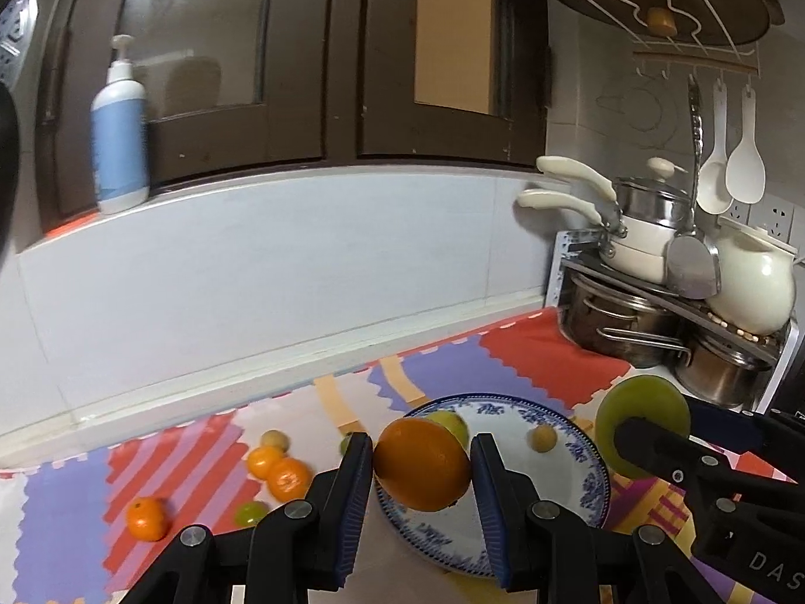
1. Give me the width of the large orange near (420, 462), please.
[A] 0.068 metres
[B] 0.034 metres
B
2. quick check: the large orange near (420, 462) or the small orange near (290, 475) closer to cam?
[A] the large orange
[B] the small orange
A
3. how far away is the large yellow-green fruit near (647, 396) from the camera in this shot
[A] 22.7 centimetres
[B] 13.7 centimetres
B
